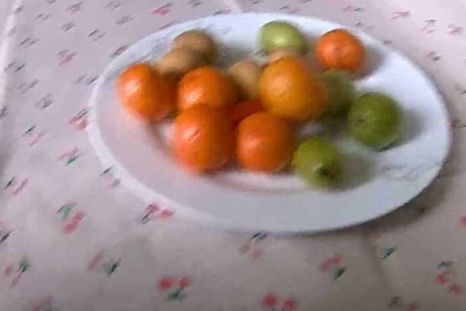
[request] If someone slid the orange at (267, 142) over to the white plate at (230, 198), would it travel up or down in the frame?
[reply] Down
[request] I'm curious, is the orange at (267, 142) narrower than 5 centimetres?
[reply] Yes
